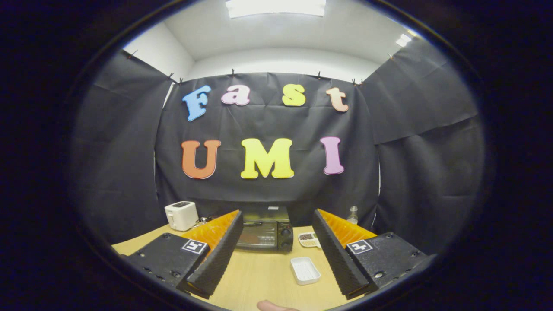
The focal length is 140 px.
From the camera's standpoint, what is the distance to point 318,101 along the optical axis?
3.357 ft

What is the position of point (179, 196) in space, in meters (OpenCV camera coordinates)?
(-0.741, 0.330, 0.786)

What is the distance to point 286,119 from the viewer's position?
38.69 inches

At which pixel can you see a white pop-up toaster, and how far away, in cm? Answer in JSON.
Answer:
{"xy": [182, 215], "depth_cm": 54.5}

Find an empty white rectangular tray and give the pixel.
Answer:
(305, 270)

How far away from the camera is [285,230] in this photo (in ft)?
1.472

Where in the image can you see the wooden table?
[259, 272]

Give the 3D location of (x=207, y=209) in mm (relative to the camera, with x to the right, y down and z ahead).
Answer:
(-506, 412, 801)

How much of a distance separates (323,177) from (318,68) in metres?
1.197

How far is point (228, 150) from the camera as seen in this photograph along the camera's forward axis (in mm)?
901

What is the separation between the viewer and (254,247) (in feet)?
1.531

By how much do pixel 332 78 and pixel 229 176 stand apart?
1.348 metres

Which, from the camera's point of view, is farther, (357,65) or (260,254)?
(357,65)

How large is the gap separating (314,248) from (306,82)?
1359 millimetres

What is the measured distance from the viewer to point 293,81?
1034 millimetres

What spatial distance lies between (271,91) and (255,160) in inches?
25.27

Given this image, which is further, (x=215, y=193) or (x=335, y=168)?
(x=335, y=168)

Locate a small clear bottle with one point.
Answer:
[353, 214]

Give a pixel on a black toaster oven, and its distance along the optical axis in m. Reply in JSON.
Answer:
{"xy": [265, 231], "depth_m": 0.490}

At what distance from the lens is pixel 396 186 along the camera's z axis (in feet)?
2.394

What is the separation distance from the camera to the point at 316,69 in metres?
1.078
